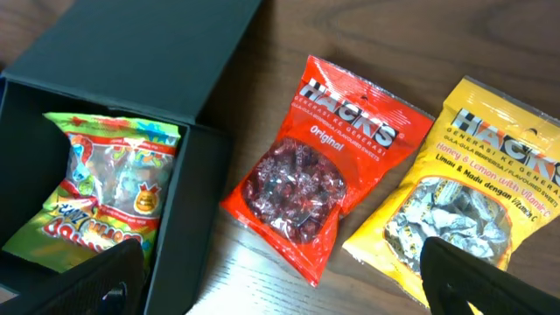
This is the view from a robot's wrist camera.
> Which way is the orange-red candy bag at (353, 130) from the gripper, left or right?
right
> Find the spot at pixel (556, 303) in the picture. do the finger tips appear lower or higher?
higher
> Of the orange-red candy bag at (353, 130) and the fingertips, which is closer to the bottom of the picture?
the fingertips
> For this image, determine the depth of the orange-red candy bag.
approx. 0.231 m
